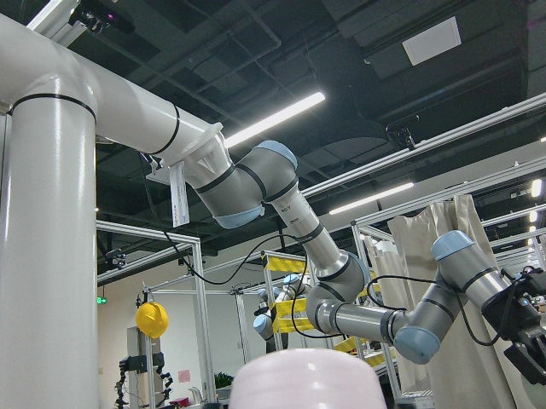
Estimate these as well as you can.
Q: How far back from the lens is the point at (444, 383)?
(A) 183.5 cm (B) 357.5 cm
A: A
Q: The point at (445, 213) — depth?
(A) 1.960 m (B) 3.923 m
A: A
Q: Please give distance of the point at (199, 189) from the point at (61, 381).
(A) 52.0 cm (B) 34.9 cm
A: A
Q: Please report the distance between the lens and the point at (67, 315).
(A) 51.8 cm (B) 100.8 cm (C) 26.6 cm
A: A
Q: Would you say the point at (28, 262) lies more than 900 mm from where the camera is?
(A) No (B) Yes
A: A
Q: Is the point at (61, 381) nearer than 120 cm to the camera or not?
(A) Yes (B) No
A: A
